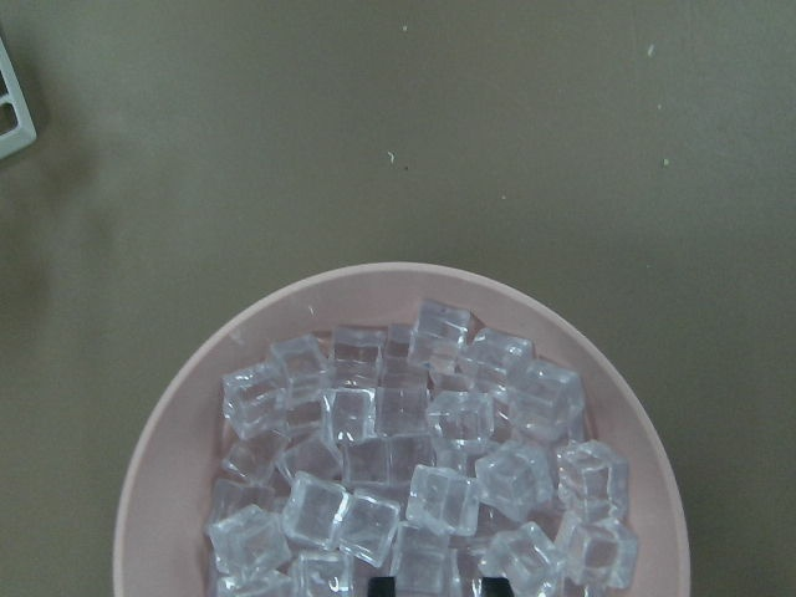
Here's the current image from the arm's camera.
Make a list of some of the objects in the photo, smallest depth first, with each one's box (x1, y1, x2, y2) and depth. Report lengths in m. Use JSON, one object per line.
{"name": "pink bowl", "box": [113, 262, 690, 597], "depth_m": 0.218}
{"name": "clear plastic cube", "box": [555, 511, 638, 588], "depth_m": 0.227}
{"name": "clear plastic cube", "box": [480, 522, 565, 597], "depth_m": 0.231}
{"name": "clear plastic cube", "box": [556, 440, 628, 521], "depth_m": 0.232}
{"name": "clear plastic cube", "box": [209, 505, 291, 577], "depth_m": 0.235}
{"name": "clear plastic cube", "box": [506, 359, 585, 443], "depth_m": 0.236}
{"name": "clear plastic cube", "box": [340, 489, 400, 567], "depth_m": 0.237}
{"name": "clear plastic cube", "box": [405, 465, 479, 536], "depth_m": 0.237}
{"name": "clear plastic cube", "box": [475, 442, 553, 522], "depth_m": 0.238}
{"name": "clear plastic cube", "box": [282, 471, 351, 550], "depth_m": 0.240}
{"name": "clear plastic cube", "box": [408, 300, 471, 372], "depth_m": 0.247}
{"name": "clear plastic cube", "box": [221, 430, 289, 485], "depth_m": 0.247}
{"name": "clear plastic cube", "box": [427, 392, 494, 453], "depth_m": 0.249}
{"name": "clear plastic cube", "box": [276, 433, 343, 483], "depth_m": 0.250}
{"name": "clear plastic cube", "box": [223, 362, 287, 439], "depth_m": 0.251}
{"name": "clear plastic cube", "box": [323, 388, 374, 443], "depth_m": 0.253}
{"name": "clear plastic cube", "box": [374, 388, 429, 437], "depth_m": 0.253}
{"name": "clear plastic cube", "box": [270, 335, 332, 404], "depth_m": 0.256}
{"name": "white plastic object", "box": [0, 40, 36, 159], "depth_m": 0.353}

